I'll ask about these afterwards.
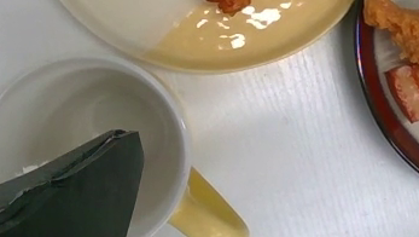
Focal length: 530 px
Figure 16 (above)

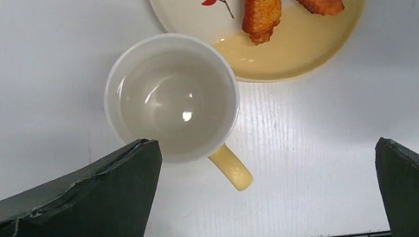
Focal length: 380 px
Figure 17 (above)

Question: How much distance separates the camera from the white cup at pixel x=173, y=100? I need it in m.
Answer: Around 0.33 m.

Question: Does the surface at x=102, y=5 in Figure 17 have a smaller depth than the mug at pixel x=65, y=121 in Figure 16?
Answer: No.

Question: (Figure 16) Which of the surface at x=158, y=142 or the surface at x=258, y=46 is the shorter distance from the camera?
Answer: The surface at x=158, y=142.

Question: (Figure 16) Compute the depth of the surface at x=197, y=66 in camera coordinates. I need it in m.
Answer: Around 0.30 m.

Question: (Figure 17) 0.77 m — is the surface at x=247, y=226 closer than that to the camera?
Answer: Yes.

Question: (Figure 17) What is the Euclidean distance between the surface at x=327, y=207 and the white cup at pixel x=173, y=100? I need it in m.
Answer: Around 0.17 m.

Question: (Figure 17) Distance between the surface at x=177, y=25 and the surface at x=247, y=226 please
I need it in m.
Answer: Around 0.19 m.

